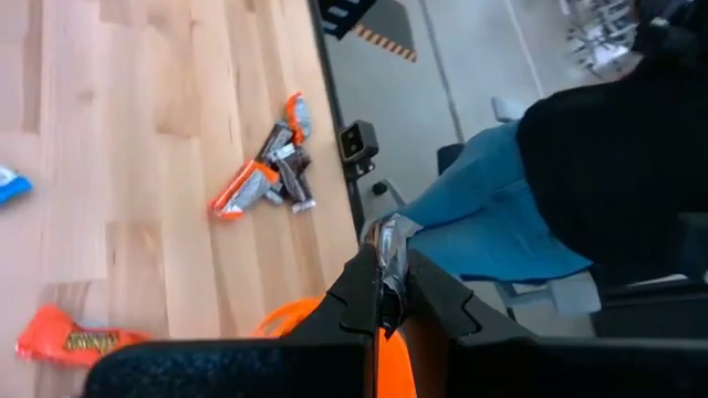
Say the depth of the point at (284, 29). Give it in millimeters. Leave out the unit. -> 518
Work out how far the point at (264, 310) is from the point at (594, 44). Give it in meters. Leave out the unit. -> 5.622
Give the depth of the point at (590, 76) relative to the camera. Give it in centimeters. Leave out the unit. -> 499.5
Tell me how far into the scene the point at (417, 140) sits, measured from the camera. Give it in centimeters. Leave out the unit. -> 209.6
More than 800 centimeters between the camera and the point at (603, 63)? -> No.
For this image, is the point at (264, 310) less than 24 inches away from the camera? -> Yes.
